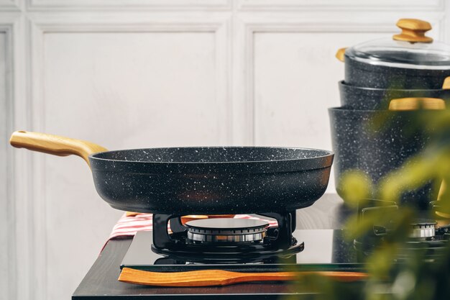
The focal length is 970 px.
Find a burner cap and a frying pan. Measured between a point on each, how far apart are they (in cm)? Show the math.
Burner cap: pixel (226, 230), depth ≈ 115.3 cm
Frying pan: pixel (197, 177), depth ≈ 108.2 cm
Difference in the image plane ≈ 7.3 cm
Depth difference = 115.3 - 108.2 = 7.1 cm
Straight-line distance = sqrt(difference in the image plane^2 + depth difference^2) = sqrt(7.3^2 + 7.1^2) = 10.2 cm
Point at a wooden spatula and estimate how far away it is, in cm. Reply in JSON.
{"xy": [224, 276], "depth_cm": 104.5}
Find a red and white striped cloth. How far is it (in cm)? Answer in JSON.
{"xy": [147, 224], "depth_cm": 144.5}
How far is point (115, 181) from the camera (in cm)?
111.9
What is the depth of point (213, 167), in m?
1.079
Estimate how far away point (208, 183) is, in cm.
108.3
